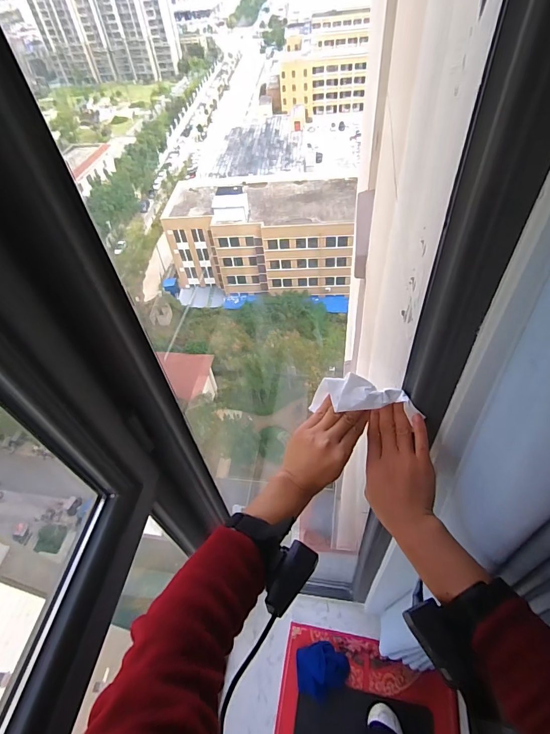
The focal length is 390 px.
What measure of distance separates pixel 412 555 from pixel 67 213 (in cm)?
47.8

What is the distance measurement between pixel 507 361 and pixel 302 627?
1.212m

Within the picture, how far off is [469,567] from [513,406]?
7.26 inches

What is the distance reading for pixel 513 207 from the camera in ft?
0.860

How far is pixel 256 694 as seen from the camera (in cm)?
113.6

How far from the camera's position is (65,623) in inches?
18.18

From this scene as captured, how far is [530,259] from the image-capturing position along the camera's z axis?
0.270 meters

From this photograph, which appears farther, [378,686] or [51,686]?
[378,686]

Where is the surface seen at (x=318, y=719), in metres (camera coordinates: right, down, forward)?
(0.121, 0.987, 1.088)

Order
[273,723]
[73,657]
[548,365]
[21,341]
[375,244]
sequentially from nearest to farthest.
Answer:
[548,365], [21,341], [73,657], [273,723], [375,244]

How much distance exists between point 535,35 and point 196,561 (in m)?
0.446

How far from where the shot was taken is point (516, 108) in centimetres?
22.7

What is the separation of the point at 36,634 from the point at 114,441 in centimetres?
22.9

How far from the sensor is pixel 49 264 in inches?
14.41

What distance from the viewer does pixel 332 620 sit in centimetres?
122.4

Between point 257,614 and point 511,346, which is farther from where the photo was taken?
point 257,614

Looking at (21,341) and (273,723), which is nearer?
(21,341)

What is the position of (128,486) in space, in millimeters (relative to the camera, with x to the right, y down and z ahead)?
(-213, 173, 565)

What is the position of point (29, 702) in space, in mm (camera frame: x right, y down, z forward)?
(-262, 358, 415)

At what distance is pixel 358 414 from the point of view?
475 mm

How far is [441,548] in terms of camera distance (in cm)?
40.5

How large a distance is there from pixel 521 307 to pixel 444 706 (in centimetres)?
130.7

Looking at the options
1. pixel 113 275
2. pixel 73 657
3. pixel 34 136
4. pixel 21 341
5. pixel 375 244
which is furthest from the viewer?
pixel 375 244
